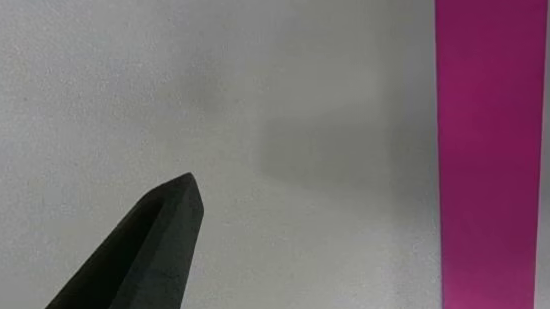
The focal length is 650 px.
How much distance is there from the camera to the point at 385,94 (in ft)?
0.434

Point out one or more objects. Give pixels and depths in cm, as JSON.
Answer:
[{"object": "pink strip", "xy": [491, 166], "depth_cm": 12.1}]

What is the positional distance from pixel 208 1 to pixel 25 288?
83mm

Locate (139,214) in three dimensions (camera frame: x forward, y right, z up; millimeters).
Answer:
(112, -21, -10)

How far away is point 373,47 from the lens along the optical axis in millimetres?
129

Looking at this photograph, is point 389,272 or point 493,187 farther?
point 389,272

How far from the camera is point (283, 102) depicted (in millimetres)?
137

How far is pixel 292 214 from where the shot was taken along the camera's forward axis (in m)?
0.145

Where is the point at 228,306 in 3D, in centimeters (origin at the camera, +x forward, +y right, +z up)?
(15.6, -1.0, -3.6)

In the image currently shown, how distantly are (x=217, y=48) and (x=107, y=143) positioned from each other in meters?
0.033

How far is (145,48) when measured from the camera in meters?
0.139

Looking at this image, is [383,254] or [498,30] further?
[383,254]

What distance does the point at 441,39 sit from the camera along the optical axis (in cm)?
11.5

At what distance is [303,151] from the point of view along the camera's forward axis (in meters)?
0.140

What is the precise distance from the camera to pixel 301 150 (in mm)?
140

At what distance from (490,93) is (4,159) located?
0.105 meters
